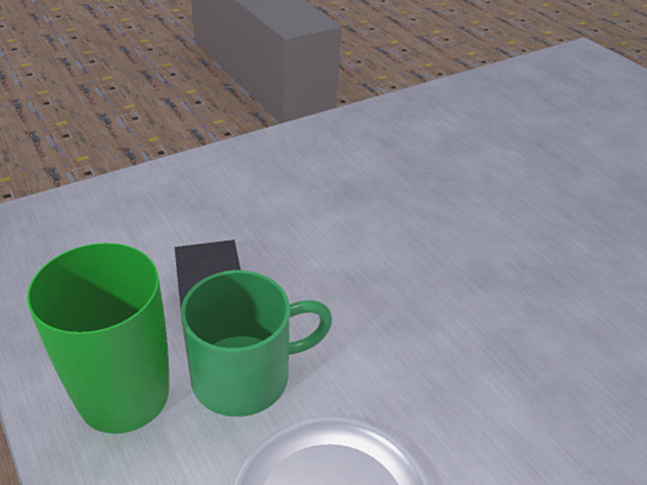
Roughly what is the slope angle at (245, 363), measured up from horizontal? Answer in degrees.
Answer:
About 90 deg.
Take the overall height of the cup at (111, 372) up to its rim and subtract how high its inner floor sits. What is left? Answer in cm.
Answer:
About 12 cm.
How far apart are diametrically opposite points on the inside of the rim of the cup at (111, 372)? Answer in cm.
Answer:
About 8 cm.
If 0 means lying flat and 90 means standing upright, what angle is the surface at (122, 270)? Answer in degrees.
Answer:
About 89 deg.
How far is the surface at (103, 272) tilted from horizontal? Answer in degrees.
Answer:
About 89 deg.
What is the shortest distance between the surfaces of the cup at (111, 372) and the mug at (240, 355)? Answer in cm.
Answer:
About 1 cm.
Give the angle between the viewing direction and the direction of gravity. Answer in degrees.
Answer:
About 48 deg.
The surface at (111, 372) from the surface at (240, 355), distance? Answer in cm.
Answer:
About 8 cm.
